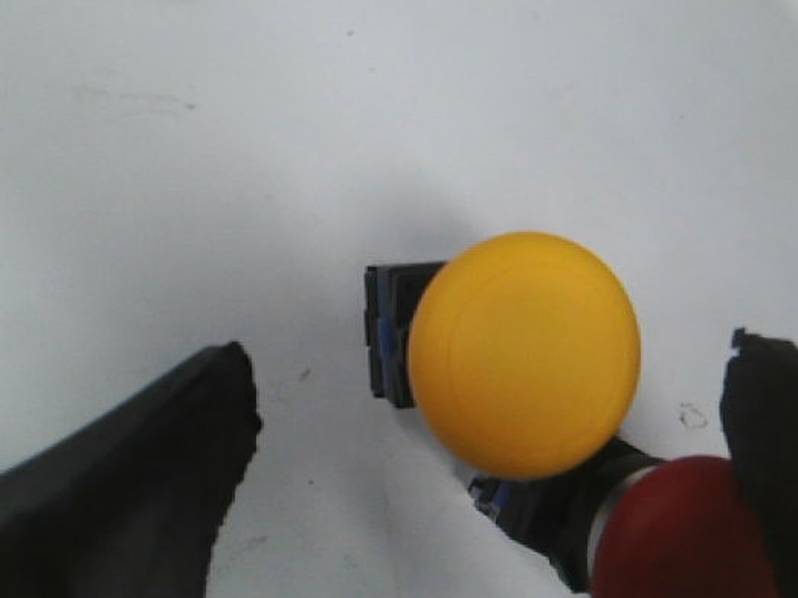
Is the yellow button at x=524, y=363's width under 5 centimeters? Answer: Yes
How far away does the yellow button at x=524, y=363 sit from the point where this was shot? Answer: 11.6 centimeters or so.
